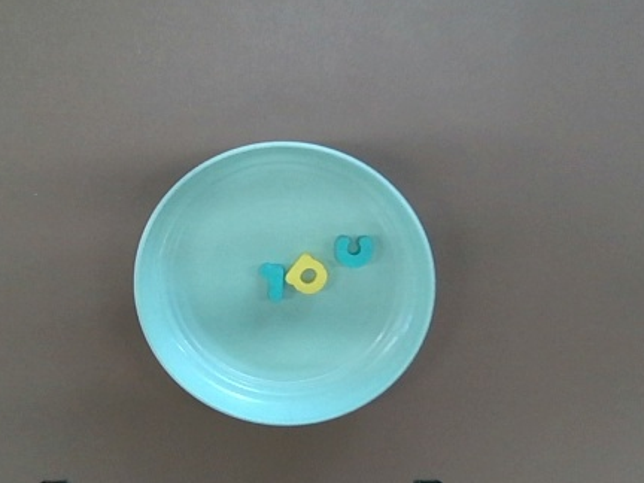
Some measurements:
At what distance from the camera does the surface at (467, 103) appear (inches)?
About 14.9 inches from the camera.

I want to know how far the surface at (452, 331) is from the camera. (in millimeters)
416 millimeters, roughly.

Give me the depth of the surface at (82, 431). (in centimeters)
Its depth is about 42.4 centimeters.

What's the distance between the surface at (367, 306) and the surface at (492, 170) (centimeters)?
The distance is about 12.2 centimeters.

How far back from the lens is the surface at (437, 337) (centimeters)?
About 41.7 centimeters from the camera.

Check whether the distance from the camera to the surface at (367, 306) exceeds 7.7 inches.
yes

